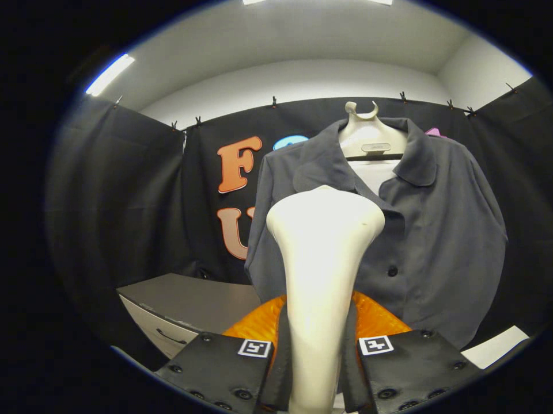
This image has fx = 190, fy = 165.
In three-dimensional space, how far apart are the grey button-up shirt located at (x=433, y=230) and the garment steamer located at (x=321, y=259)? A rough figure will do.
21 cm
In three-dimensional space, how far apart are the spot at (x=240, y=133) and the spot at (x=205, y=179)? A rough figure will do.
40 cm
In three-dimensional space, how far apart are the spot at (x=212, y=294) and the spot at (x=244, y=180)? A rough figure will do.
73 cm
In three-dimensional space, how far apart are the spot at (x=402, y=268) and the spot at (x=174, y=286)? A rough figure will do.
68 cm
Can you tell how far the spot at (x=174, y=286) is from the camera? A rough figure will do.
54 cm
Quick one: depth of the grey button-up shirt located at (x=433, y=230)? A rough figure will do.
20 cm
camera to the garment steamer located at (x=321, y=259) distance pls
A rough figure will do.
11 cm
